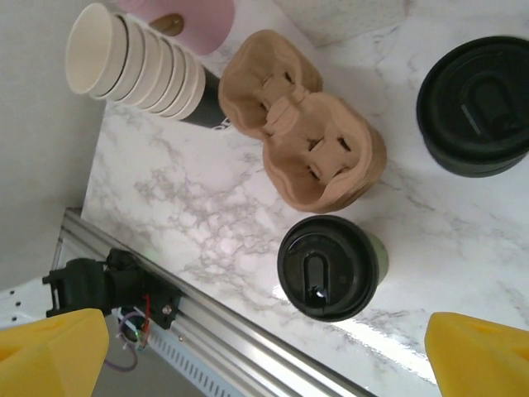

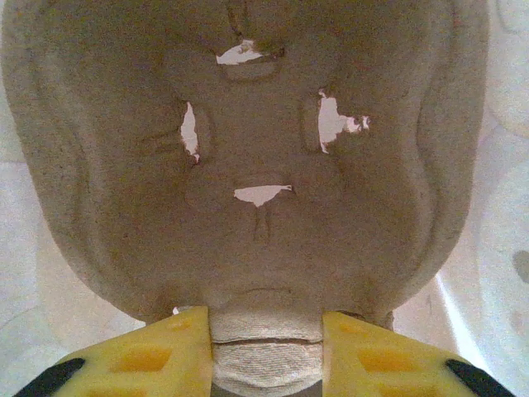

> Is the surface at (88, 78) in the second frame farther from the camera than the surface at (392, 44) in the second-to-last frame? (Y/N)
N.
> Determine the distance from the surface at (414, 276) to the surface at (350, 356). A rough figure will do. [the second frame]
About 3 cm.
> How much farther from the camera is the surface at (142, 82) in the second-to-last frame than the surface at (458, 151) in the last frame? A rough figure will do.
26 cm.
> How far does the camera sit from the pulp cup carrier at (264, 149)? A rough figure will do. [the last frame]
About 11 cm.
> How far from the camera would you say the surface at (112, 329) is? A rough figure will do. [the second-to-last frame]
About 63 cm.
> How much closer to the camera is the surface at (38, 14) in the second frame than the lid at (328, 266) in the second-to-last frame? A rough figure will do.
19 cm.
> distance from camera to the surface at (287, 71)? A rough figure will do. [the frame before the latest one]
About 37 cm.
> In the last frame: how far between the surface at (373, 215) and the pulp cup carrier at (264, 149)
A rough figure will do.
About 4 cm.
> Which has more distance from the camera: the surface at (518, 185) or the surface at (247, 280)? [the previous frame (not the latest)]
The surface at (247, 280).
